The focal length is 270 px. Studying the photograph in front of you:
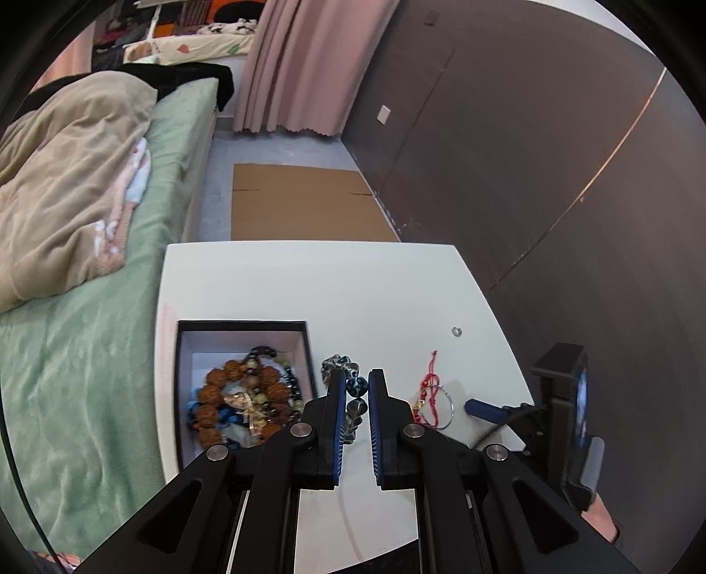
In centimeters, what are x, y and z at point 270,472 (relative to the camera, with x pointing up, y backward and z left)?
(-4.4, -5.9, 2.2)

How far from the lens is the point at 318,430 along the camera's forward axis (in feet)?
0.266

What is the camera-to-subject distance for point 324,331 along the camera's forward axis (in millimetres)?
282

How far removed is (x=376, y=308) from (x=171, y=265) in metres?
0.248

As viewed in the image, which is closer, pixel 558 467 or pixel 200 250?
pixel 558 467

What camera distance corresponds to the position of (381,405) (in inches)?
3.65

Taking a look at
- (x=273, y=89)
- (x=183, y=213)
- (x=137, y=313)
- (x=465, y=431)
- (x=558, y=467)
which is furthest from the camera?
(x=273, y=89)

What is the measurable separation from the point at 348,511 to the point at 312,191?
1223mm

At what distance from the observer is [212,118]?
834mm

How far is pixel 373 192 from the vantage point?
1.306 m

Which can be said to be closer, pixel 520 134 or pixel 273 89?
pixel 520 134

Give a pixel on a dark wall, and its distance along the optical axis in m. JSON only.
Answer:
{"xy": [552, 155], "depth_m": 0.491}

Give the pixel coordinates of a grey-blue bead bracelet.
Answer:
[351, 389]

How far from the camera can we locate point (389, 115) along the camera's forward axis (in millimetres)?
1093

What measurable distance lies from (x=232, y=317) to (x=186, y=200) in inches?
16.26

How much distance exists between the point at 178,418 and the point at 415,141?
1.194 m

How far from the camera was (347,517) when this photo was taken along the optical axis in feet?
0.601

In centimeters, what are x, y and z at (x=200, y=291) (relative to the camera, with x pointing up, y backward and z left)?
(1.6, -25.5, 16.5)

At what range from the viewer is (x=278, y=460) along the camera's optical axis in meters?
0.064

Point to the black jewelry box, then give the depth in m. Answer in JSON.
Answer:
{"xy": [242, 326], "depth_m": 0.199}
